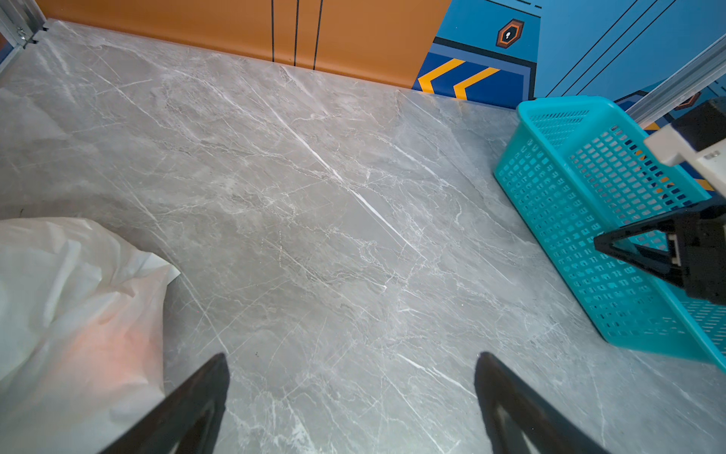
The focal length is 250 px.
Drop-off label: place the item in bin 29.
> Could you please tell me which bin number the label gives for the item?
Bin 29.
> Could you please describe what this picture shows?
A grey marbled surface is seen from above, with a white plastic bag on the left, a teal plastic basket on the right beside a black and white robotic gripper, and orange and blue panels along the top.
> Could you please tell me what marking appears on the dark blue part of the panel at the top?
It has yellow-orange chevron stripes.
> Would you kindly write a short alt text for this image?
A teal basket and a white plastic bag on a grey marbled surface, with a robotic gripper at the right.
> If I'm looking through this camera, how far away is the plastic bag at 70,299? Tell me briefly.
Along the camera's viewing axis, the plastic bag at 70,299 is 6.6 inches out.
